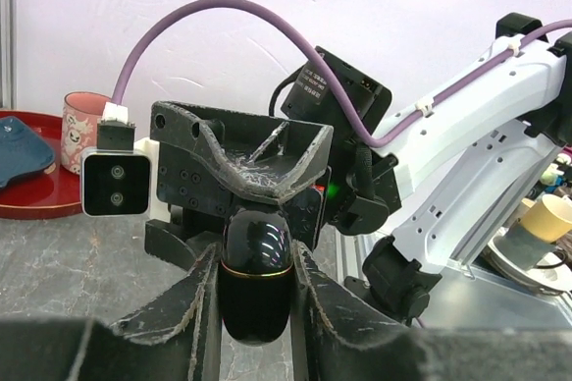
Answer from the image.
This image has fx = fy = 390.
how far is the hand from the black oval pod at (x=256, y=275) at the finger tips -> Looks like 1.5 in.
